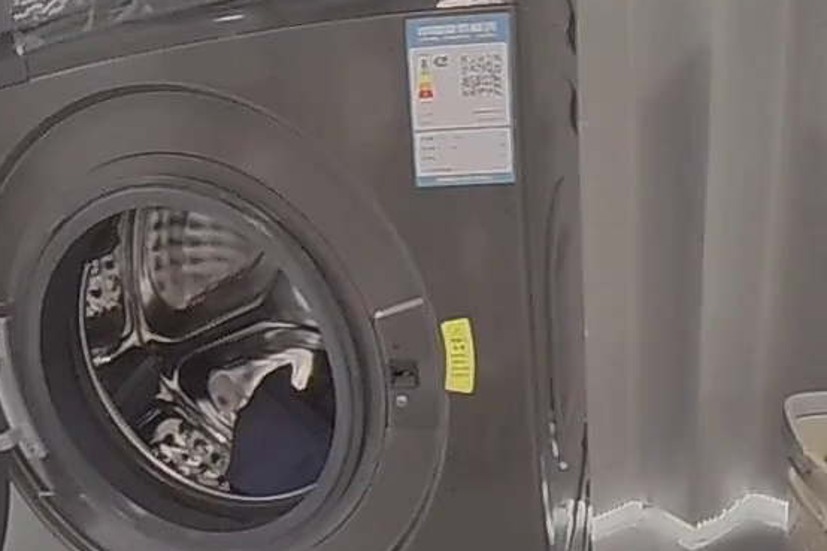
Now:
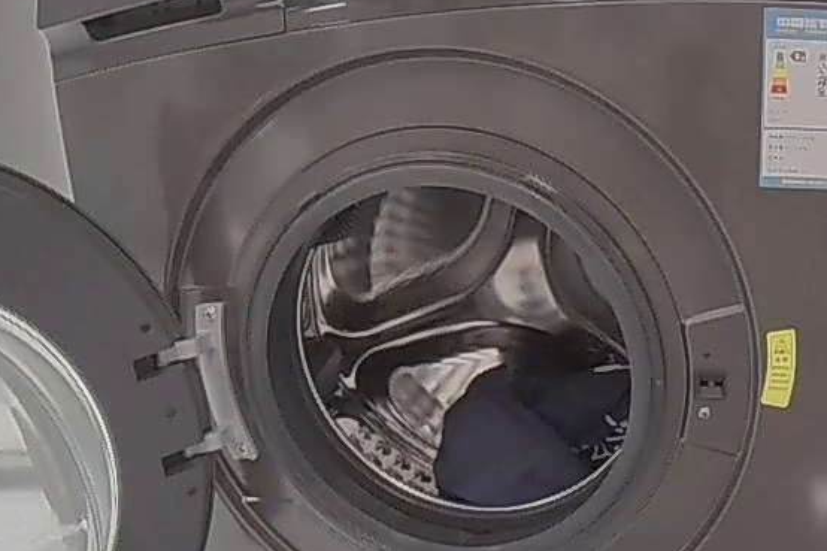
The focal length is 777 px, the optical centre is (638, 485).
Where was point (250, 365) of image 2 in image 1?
[28, 371]
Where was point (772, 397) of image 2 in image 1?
[456, 384]
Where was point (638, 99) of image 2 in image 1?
[304, 115]
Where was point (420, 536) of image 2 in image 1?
[187, 524]
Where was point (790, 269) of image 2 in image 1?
[457, 262]
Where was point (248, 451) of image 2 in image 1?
[39, 450]
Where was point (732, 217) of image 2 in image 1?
[397, 216]
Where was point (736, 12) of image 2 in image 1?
[380, 28]
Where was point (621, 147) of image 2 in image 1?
[297, 160]
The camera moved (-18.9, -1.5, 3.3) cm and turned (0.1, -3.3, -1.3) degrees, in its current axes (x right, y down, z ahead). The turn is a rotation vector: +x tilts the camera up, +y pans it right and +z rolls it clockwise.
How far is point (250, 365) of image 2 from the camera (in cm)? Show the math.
In image 1: (28, 371)
Lens distortion: too large to triangulate
Depth ~ 55.1 cm
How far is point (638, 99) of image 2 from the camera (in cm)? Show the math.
In image 1: (304, 115)
Lens distortion: too large to triangulate
Depth ~ 44.3 cm
